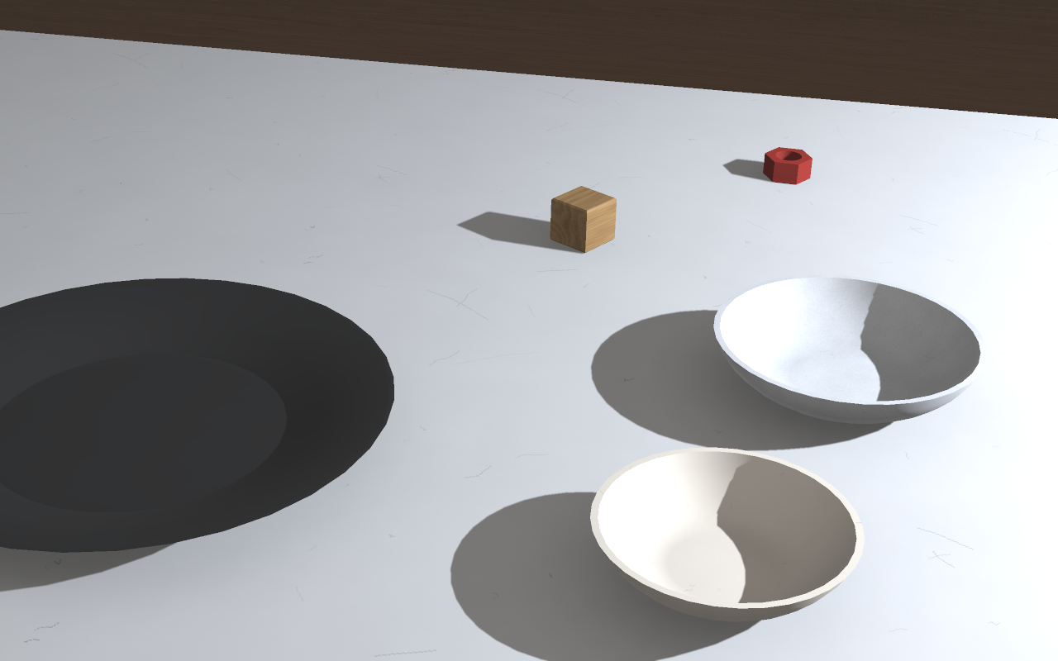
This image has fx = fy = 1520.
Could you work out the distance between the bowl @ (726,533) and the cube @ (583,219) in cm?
The distance is about 27.3 cm.
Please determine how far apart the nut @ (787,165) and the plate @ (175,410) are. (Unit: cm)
Roughly 42.9 cm in a straight line.
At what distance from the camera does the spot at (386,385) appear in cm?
68.2 cm from the camera.
